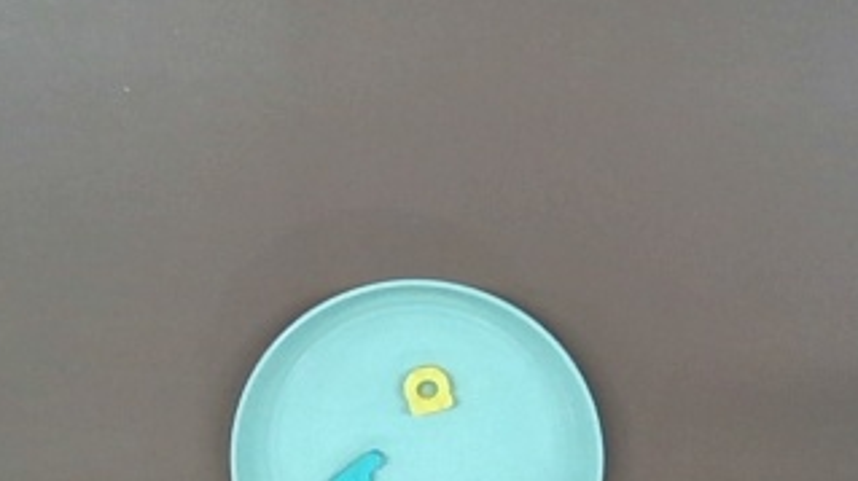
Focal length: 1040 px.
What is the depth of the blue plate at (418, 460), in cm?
55.8
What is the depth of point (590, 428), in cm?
55.3
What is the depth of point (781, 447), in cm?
57.5
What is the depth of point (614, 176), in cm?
55.0
